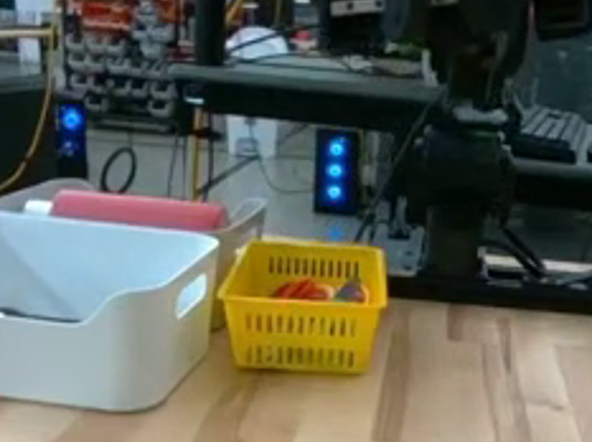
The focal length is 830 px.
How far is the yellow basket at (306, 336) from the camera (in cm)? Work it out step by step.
True size: about 10.6 cm
Edge pixels: (224, 302), (381, 311)
Size in pixels = sqrt((381 - 224)^2 + (311 - 302)^2) = 157 px
Depth = focal length * true size / size in pixels = 830 * 10.6 / 157 = 56.0 cm
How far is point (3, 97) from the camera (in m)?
3.520
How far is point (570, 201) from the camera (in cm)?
114.3
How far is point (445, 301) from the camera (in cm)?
75.5
